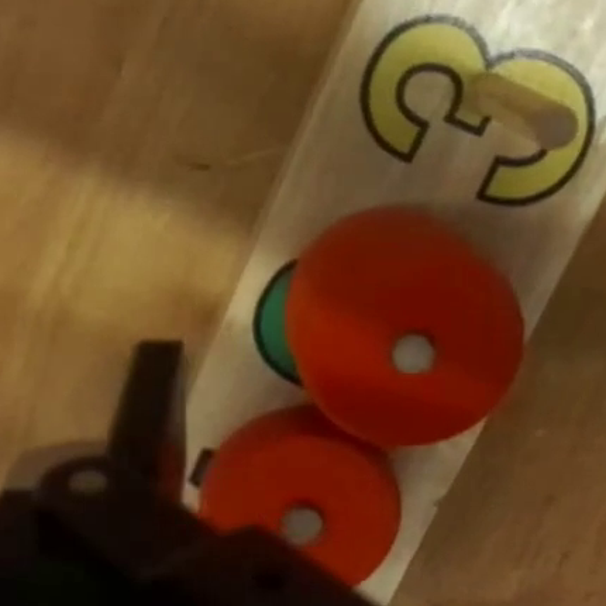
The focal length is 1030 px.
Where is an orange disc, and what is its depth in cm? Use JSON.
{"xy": [399, 306], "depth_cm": 16.3}
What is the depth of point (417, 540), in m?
0.200
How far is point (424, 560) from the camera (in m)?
0.215
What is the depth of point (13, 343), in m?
0.194
